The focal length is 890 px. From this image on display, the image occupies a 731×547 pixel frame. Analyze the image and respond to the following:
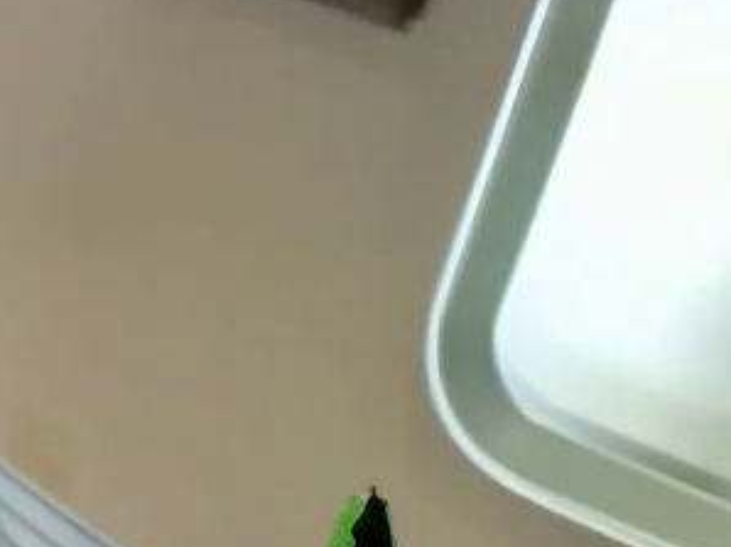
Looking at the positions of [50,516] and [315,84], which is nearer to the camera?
[315,84]

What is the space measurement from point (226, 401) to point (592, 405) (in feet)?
0.48

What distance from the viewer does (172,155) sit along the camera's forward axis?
0.35 meters

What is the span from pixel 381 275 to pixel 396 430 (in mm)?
57

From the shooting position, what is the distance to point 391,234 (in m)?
0.31

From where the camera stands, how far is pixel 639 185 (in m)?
0.27

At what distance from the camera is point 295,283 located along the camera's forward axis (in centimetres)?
33.2

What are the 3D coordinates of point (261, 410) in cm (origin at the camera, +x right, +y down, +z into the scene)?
(-4.1, 5.4, 34.7)

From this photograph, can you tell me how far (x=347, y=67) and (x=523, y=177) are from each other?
7.9 cm

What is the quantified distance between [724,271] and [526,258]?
6.6 centimetres

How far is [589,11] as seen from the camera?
0.867 ft

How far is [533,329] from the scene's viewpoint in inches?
11.59

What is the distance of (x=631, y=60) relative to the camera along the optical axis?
0.882ft

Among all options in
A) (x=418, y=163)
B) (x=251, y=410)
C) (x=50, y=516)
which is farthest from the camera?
(x=50, y=516)

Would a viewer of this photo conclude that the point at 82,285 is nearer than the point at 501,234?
No

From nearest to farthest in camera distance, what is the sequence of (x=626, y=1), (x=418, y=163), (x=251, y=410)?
(x=626, y=1) < (x=418, y=163) < (x=251, y=410)

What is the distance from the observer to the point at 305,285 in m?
0.33

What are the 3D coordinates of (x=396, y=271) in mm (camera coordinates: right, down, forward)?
(11, -1, 314)

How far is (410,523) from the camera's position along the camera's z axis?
0.33 meters

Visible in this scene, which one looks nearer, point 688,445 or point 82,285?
point 688,445

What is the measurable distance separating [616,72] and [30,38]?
257 millimetres

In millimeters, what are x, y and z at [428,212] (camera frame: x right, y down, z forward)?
(21, -21, 306)

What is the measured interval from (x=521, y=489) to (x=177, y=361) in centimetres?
15.5
